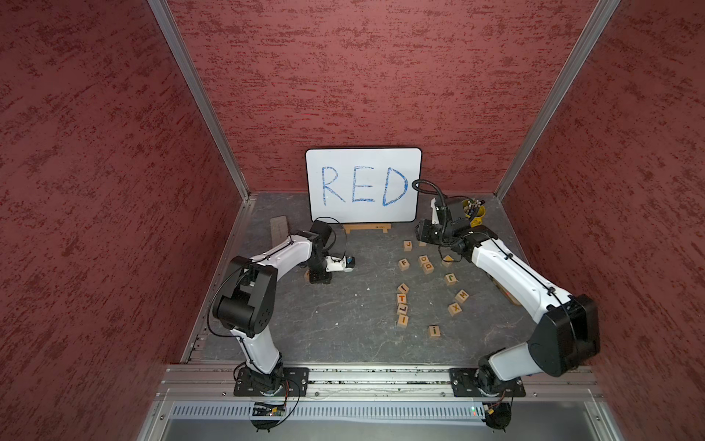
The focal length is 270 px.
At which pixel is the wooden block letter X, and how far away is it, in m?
(453, 309), 0.867 m
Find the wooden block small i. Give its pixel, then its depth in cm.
(434, 331), 82.3 cm
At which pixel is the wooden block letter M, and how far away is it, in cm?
(462, 295), 89.9 cm
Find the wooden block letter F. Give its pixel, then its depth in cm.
(404, 265), 96.7 cm
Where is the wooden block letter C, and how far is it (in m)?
(450, 279), 0.932 m
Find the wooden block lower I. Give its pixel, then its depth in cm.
(403, 319), 84.3 cm
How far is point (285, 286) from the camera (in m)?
0.95
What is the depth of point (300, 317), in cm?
87.4
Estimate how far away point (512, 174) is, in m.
1.14
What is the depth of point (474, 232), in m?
0.60
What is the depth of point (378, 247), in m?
1.05
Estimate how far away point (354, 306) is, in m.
0.90
